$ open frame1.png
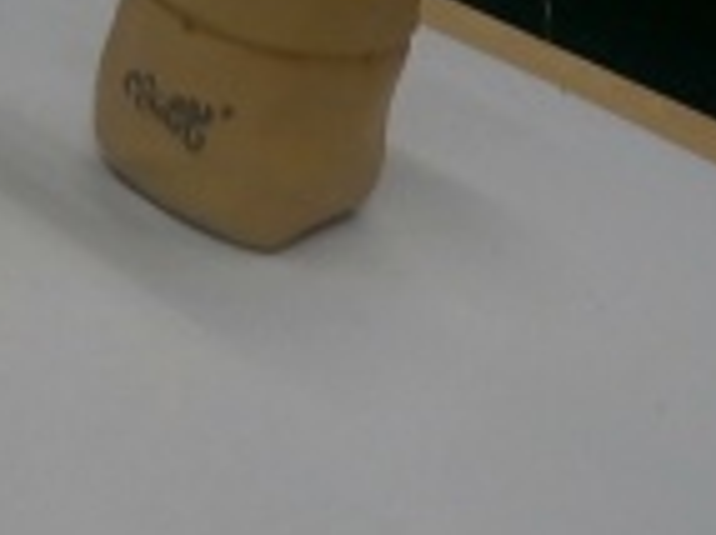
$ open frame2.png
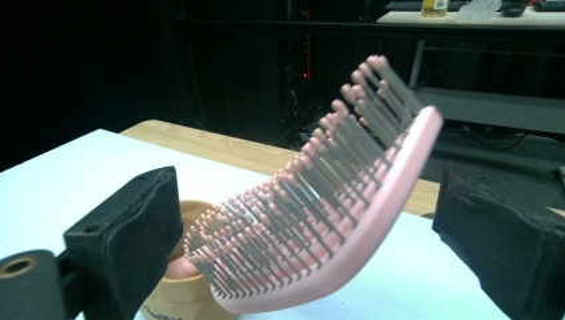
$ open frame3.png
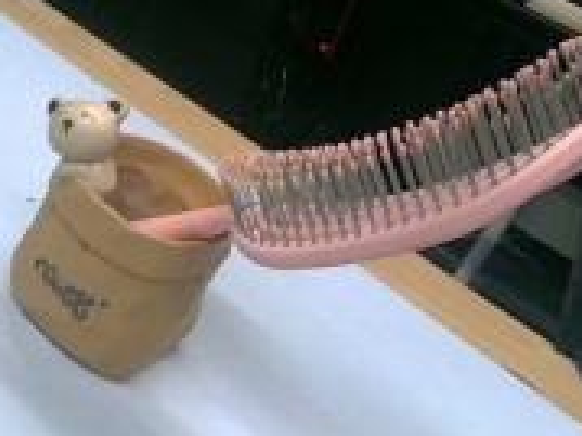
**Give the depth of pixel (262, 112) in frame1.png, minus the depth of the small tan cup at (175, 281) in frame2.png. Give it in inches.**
4.8 inches.

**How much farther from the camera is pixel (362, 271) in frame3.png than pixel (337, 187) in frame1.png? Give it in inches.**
5.6 inches.

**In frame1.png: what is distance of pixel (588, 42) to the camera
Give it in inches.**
80.0 inches.

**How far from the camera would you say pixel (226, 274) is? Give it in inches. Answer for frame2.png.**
3.8 inches.

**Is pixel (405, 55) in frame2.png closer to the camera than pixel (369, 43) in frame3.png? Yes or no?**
Yes.

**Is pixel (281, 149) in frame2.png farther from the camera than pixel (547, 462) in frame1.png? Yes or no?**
Yes.

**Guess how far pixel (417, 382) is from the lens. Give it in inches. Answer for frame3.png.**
14.8 inches.

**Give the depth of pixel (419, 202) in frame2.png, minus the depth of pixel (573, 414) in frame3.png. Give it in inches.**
-3.9 inches.

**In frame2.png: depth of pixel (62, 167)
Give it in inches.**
16.1 inches.

